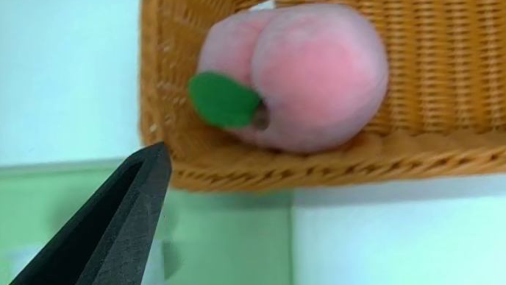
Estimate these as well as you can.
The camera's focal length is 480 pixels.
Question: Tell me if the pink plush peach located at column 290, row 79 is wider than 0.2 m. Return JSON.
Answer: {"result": false}

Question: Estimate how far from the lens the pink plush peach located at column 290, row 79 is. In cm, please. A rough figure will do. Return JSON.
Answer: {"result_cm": 26}

